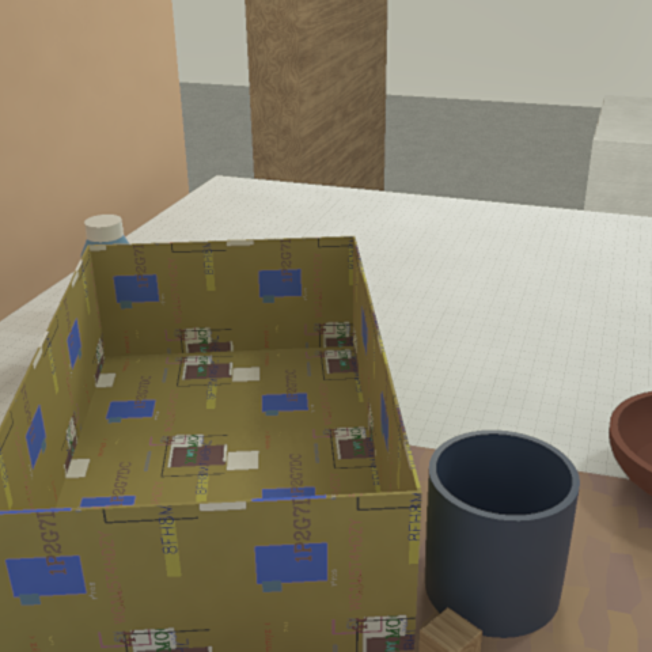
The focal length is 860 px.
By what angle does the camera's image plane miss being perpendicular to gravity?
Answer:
63°.
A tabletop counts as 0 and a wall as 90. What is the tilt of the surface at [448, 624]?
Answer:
0°.
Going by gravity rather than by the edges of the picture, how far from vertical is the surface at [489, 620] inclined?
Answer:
2°.
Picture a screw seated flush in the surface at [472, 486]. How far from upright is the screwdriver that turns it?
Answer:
89°.
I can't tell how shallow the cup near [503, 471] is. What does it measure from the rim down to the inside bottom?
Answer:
0.070 m.
